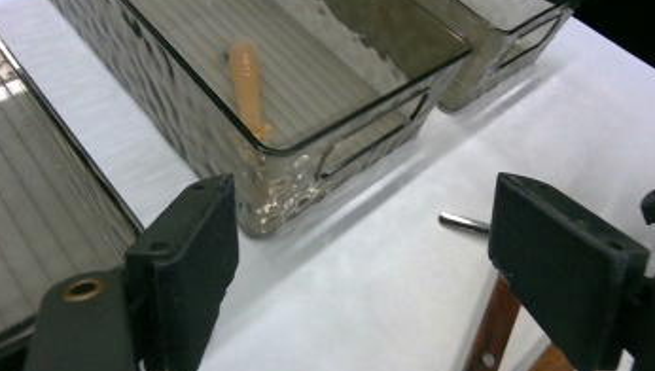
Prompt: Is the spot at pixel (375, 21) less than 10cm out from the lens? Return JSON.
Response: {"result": false}

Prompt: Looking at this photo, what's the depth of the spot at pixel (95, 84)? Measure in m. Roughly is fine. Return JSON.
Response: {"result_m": 0.25}

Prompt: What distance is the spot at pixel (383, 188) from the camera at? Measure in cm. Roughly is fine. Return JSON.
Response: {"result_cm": 26}

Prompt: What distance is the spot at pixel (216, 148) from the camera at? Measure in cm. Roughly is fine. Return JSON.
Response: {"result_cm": 19}

